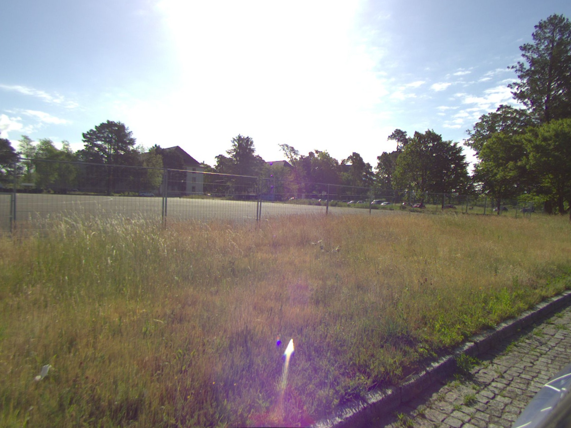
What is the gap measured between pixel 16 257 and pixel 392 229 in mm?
8480

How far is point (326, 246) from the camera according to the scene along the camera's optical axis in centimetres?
676

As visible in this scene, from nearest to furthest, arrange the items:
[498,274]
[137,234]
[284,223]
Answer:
1. [137,234]
2. [498,274]
3. [284,223]

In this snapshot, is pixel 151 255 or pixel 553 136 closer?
pixel 151 255

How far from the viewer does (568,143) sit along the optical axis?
3651 cm

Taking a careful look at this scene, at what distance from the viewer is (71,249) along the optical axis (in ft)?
15.1

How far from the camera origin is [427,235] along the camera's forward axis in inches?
371

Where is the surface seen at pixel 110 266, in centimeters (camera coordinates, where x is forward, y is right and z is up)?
(465, -234, -67)

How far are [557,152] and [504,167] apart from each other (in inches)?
332

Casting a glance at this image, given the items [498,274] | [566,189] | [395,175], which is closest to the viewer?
[498,274]

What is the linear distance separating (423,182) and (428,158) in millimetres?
4133

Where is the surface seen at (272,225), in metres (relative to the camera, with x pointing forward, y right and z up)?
(9.14, -0.35, -0.28)

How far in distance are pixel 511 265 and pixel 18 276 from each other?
8.54 metres

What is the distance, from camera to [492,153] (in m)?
45.7

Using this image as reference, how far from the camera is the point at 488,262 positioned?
22.8ft

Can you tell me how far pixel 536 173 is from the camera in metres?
41.2

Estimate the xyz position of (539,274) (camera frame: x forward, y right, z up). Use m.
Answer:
(7.16, 4.97, -1.14)

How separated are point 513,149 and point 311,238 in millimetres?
42805

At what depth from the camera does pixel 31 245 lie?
5.26 m

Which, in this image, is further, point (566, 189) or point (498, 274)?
point (566, 189)

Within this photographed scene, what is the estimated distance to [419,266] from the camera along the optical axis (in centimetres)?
629

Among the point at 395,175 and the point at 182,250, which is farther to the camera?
the point at 395,175

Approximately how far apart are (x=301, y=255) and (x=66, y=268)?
12.9ft
